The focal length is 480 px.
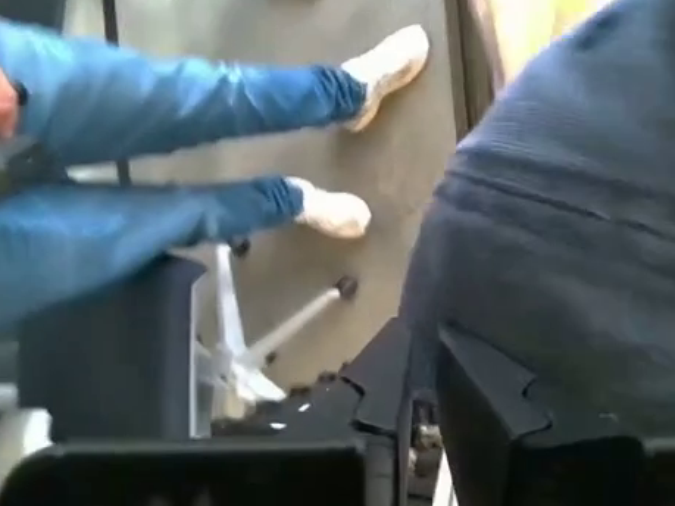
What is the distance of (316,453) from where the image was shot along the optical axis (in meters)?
0.034

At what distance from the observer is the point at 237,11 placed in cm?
147.1

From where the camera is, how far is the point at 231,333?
1.351 meters

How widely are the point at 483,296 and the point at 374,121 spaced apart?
3.884 ft

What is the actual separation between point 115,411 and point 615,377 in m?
1.068

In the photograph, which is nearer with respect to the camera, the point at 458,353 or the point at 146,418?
the point at 458,353

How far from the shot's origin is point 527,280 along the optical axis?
9.3 cm

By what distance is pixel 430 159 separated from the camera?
45.18 inches

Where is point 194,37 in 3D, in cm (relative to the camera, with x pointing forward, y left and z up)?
(157.7, 45.4, 69.3)

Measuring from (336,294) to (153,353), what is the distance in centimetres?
48.9

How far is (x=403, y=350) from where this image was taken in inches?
3.29

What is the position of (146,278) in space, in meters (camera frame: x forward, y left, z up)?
(0.915, 0.350, -0.048)

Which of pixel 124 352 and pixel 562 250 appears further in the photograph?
pixel 124 352

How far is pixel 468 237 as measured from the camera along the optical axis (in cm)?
10.0

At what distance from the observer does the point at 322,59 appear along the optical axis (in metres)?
1.307

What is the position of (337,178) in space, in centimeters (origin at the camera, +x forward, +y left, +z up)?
(130.0, -0.4, 20.1)

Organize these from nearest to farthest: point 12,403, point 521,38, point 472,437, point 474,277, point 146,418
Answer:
point 472,437
point 474,277
point 521,38
point 146,418
point 12,403

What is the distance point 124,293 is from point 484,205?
96.2 cm

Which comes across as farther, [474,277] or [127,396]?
[127,396]

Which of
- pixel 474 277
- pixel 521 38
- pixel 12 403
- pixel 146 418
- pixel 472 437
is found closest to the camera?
pixel 472 437

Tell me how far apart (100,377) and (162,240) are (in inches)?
15.07

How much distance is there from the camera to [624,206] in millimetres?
88

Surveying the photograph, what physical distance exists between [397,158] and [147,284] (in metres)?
0.648
